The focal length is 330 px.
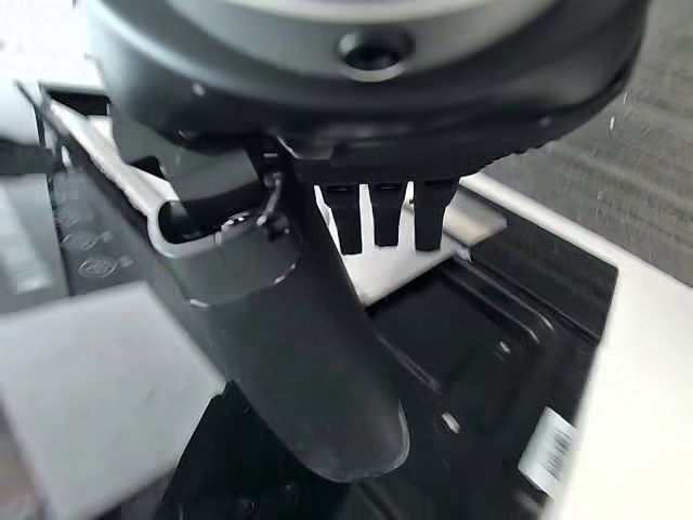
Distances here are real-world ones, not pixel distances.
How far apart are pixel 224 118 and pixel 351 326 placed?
46mm

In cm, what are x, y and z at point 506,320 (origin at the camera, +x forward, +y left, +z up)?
(26.5, -13.0, -3.9)

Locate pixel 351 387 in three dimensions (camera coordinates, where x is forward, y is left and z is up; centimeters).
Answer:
(7.1, -0.1, -2.5)

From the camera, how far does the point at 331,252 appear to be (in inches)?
2.77

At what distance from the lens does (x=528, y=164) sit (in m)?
0.553

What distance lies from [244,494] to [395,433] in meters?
0.083

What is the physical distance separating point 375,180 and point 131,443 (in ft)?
0.465

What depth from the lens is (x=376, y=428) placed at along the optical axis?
7.9 centimetres

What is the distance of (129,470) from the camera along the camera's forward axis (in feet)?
0.407

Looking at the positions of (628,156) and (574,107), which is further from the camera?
(628,156)

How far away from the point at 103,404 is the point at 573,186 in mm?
637

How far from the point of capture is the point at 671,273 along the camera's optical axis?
47.1cm

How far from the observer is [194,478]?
0.422 feet

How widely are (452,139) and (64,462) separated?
0.166 m

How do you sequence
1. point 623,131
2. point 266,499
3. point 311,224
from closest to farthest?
1. point 311,224
2. point 266,499
3. point 623,131

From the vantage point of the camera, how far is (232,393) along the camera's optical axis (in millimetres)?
160

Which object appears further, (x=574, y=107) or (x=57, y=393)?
(x=57, y=393)

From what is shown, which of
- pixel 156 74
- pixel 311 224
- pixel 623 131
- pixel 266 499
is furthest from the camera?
pixel 623 131

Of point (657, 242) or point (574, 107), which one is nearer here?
point (574, 107)

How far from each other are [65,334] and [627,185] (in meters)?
0.661

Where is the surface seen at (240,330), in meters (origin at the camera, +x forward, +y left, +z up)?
(0.060, 0.019, -0.011)

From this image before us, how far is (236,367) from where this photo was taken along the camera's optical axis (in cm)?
6.6

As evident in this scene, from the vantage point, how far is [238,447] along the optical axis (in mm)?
143
